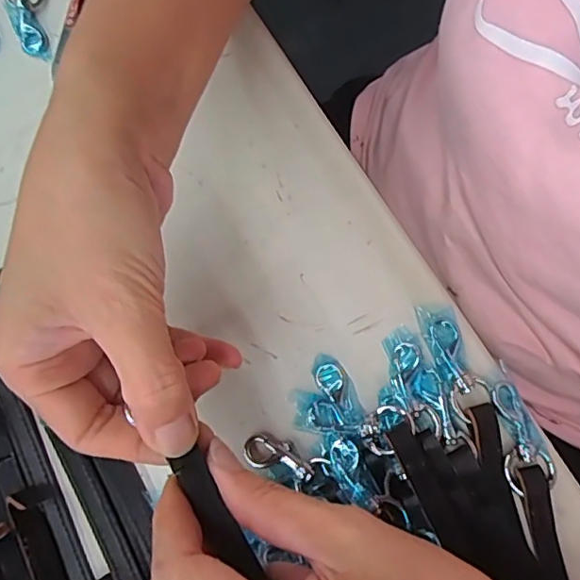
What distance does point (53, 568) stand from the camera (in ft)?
0.850

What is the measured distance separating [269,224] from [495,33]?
5.60 inches

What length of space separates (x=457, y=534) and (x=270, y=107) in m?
0.233

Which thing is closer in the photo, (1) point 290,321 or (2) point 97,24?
(2) point 97,24

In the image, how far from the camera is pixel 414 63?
39.1cm

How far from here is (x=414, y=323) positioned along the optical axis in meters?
0.268

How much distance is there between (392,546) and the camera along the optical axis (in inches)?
7.02

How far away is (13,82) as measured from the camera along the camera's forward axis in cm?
32.6

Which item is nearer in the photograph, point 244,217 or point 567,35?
point 567,35

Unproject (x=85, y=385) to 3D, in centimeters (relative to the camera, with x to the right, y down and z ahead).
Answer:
(-7.7, 3.5, 21.2)

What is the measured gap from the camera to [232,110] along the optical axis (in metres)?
0.300

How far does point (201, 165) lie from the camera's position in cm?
30.1

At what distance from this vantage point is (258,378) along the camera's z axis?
0.274 meters

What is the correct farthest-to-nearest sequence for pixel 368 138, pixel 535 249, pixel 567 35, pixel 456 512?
1. pixel 368 138
2. pixel 535 249
3. pixel 456 512
4. pixel 567 35

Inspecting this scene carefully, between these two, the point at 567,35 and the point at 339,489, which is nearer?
the point at 567,35

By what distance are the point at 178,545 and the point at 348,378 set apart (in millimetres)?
118

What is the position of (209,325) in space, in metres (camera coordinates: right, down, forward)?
(-0.041, 0.018, 0.282)

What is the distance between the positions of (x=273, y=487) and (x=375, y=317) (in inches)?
4.24

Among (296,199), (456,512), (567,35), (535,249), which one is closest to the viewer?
(567,35)

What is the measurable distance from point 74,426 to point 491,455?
178 mm

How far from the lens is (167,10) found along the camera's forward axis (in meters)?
0.229

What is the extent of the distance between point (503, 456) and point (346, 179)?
0.516ft

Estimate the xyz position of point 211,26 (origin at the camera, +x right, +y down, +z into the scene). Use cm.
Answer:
(-3.7, -12.6, 25.3)
